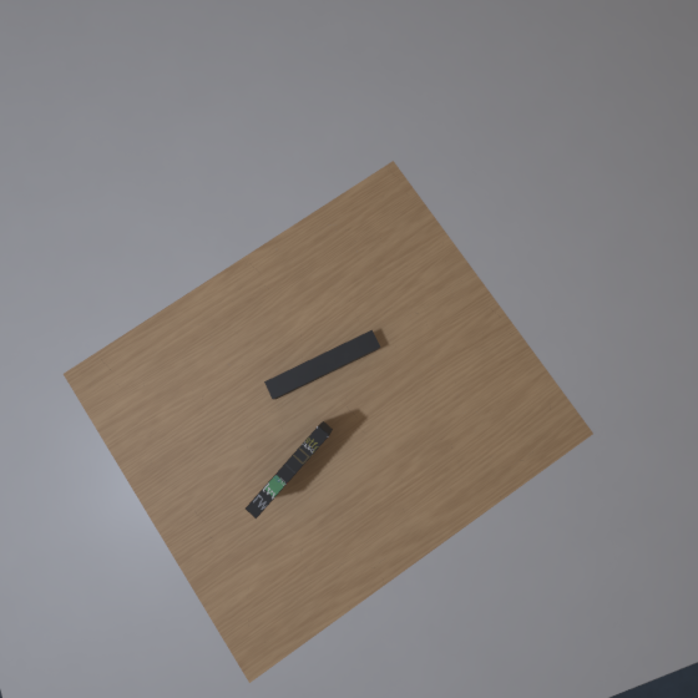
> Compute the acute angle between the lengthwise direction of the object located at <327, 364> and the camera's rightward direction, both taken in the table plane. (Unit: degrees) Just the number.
26
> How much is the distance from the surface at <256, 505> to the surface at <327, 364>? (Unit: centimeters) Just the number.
16
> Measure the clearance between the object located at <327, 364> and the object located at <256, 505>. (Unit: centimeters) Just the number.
5
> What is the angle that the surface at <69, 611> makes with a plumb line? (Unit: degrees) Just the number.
90
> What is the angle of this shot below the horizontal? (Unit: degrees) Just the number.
83
